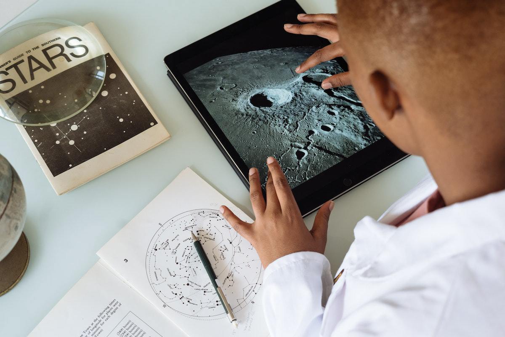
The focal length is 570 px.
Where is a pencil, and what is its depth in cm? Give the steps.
Pixel: (214, 279)
Edges: (192, 232), (236, 327)
Size in the image = sqrt((236 - 192)^2 + (327 - 232)^2) = 105 px
Real size: about 13.4 cm
Distance from the camera = focal length * real size / size in the image = 570 * 13.4 / 105 = 72.7 cm
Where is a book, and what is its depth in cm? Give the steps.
Pixel: (94, 124)
Edges: (41, 35), (115, 167)
Size in the image = sqrt((115 - 41)^2 + (167 - 35)^2) = 151 px
Real size: about 21.0 cm
Distance from the camera = focal length * real size / size in the image = 570 * 21.0 / 151 = 79.3 cm
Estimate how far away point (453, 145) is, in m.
0.562
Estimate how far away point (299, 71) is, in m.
0.816
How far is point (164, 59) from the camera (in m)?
0.827
